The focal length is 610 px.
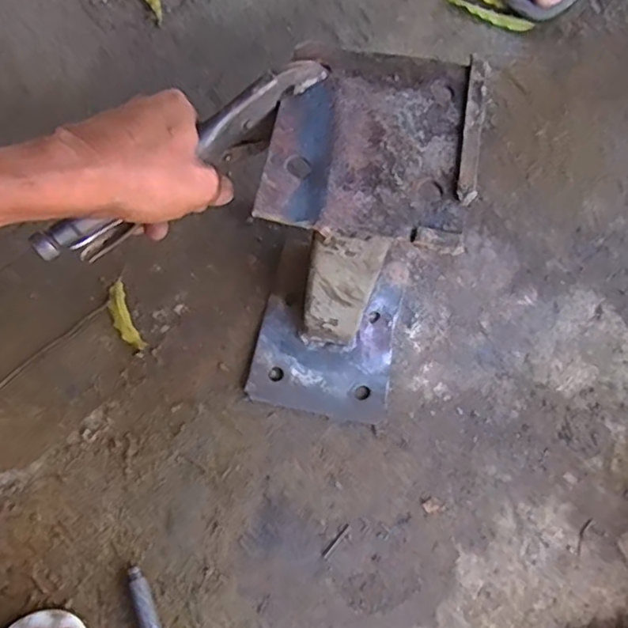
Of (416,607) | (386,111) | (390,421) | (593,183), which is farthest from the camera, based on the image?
(593,183)

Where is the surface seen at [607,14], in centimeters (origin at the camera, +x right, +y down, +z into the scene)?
(34.8, -35.6, 72.5)

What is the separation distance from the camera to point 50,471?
53.2cm

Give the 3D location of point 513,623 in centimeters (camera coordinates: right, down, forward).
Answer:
(16.4, 25.4, 50.0)

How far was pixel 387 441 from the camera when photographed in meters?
0.551

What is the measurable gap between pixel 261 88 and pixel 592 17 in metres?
0.546

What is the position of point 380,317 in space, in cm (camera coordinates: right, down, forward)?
(6.4, 0.3, 58.9)

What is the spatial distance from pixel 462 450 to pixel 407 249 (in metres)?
0.205

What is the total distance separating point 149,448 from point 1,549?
14.2 cm

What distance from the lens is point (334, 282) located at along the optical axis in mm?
444

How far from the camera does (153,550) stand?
516 mm

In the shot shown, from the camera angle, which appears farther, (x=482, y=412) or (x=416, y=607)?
(x=482, y=412)

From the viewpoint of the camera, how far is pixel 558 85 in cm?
69.8

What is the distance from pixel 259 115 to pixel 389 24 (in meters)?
0.403

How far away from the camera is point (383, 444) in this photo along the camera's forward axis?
551 millimetres

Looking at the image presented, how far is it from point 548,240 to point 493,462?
23.4cm

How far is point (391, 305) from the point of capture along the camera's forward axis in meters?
0.593

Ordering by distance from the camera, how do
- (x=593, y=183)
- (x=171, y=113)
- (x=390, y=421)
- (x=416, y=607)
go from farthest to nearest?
(x=593, y=183) → (x=390, y=421) → (x=416, y=607) → (x=171, y=113)

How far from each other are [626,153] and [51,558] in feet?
2.280

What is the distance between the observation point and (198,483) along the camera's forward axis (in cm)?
53.6

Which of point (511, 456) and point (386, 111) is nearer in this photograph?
point (386, 111)

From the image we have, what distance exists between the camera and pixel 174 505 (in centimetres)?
53.0

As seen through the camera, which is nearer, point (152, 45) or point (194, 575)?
point (194, 575)
